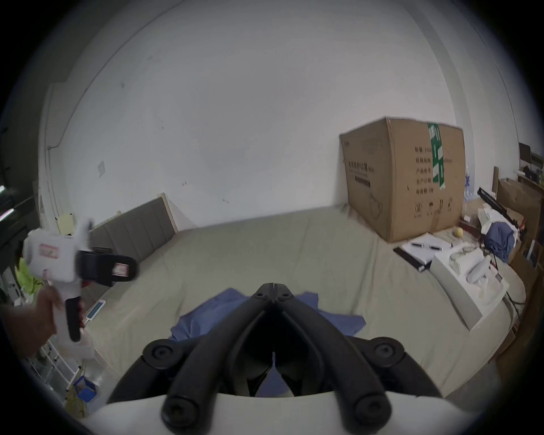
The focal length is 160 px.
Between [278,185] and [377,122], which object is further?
[278,185]

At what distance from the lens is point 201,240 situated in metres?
1.011

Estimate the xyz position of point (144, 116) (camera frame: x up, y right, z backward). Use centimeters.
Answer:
(95.0, -119.0, -99.9)

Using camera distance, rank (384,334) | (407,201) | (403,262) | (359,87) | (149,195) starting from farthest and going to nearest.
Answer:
1. (149,195)
2. (359,87)
3. (407,201)
4. (403,262)
5. (384,334)

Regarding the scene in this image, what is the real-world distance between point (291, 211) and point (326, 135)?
1.983ft

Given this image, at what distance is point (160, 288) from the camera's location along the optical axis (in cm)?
57.1

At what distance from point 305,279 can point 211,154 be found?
106.9 cm

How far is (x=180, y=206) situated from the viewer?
50.72 inches

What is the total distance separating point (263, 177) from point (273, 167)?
104mm

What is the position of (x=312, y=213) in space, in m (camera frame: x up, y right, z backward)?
(0.028, 0.273, -1.060)

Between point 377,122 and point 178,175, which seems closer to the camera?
point 377,122

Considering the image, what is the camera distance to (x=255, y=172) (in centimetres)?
112.5

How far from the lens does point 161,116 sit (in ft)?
3.292

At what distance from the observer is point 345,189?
1.097m

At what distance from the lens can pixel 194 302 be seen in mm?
479

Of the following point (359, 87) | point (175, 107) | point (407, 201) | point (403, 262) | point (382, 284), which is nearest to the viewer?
point (382, 284)

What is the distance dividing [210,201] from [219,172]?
0.253 meters

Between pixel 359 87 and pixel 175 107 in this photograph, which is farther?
pixel 175 107

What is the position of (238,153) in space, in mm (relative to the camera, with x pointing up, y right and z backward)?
(464, -242, -1086)

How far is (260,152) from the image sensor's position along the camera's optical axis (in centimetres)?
107.0

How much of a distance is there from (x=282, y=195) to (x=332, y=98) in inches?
31.69

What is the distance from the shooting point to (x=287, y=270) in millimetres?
571

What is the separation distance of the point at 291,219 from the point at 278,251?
0.368 metres
